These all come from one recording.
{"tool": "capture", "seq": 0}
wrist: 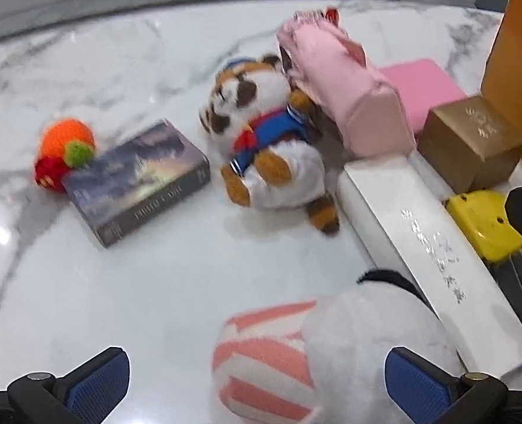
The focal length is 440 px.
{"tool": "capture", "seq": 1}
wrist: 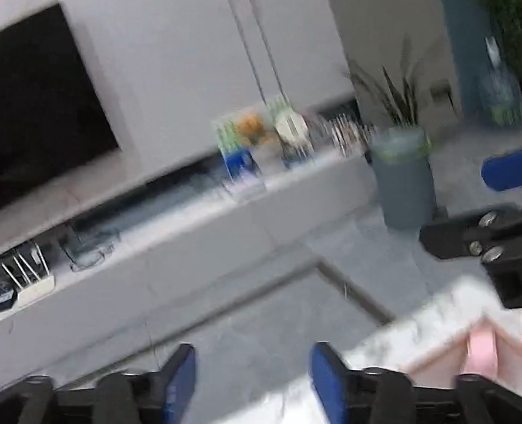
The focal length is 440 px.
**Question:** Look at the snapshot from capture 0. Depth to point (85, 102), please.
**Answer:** Roughly 370 mm

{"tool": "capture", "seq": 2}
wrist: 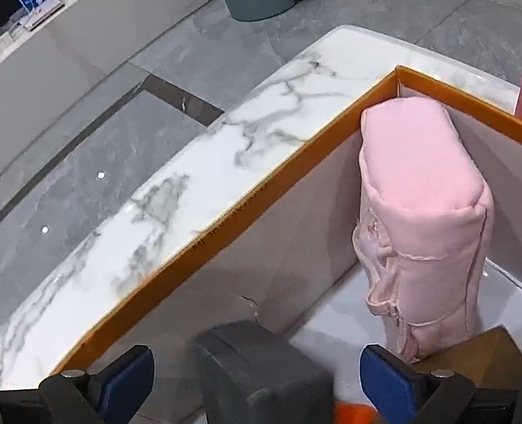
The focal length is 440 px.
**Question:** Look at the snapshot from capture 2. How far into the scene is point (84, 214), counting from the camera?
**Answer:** Roughly 1036 mm

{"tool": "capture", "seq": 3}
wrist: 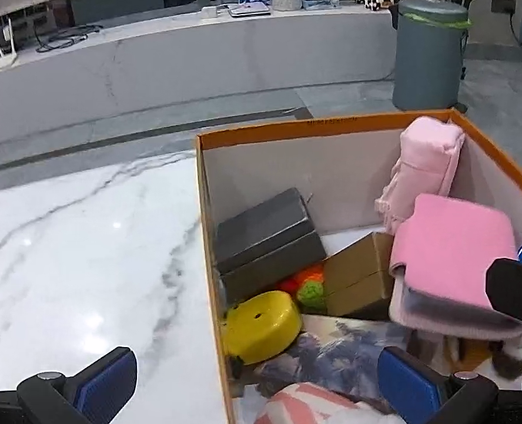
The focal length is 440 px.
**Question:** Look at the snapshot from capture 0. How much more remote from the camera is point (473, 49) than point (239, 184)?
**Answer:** Roughly 179 mm

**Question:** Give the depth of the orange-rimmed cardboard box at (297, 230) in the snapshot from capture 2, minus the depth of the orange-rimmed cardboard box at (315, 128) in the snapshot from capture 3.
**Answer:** -126 mm

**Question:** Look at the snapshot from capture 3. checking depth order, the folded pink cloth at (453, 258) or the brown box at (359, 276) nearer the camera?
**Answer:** The folded pink cloth

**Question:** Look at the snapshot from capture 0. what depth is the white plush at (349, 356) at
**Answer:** Roughly 155 mm

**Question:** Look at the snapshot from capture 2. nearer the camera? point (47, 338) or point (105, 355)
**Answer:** Point (105, 355)

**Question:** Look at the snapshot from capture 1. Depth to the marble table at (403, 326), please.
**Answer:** Roughly 784 mm

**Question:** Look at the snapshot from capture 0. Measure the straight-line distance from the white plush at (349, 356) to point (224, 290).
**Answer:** Roughly 114 mm

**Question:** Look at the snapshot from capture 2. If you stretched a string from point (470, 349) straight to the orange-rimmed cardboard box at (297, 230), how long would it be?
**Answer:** Roughly 96 mm

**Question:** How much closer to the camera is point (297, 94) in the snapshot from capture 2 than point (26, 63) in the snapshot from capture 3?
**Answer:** 1033 mm

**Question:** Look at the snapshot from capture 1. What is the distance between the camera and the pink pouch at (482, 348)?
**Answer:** Roughly 522 mm

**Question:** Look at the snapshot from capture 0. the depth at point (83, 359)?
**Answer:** Roughly 228 mm

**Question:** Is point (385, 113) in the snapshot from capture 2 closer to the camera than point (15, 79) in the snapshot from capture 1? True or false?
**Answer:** True

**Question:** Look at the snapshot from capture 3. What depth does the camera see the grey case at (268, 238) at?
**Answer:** Roughly 295 mm

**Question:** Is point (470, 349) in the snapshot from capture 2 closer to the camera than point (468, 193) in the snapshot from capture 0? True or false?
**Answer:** True

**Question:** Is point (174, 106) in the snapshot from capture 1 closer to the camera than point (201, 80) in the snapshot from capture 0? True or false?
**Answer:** False

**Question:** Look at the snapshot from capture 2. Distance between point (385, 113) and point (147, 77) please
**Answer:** Roughly 1285 mm

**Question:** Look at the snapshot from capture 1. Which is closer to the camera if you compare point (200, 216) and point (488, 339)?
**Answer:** Point (488, 339)

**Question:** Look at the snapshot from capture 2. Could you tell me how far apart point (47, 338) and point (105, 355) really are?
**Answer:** Roughly 190 mm

